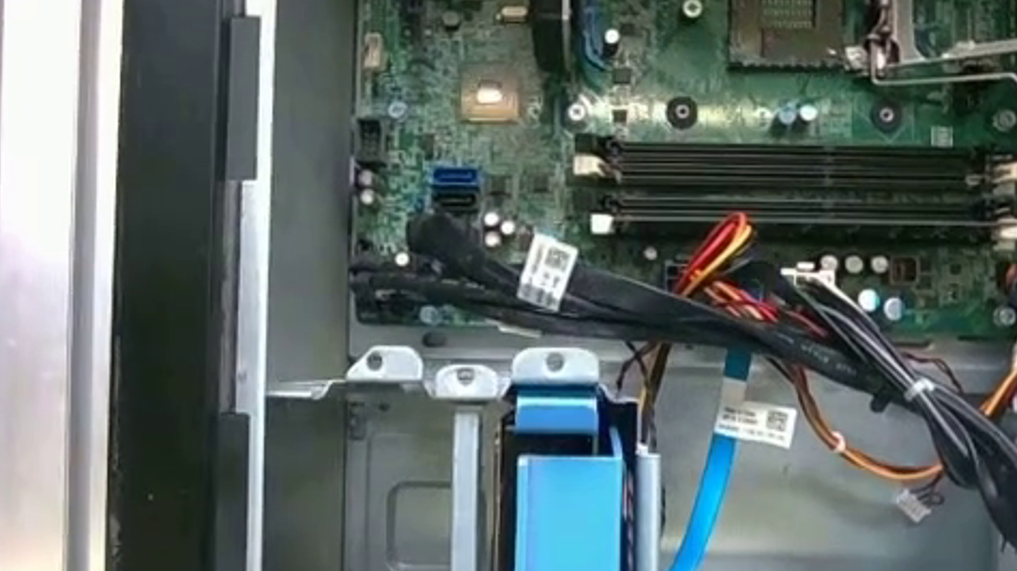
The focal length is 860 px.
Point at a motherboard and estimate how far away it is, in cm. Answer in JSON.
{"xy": [623, 7], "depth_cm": 31.5}
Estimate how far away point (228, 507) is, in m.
0.159
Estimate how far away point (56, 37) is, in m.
0.339
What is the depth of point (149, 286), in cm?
15.5
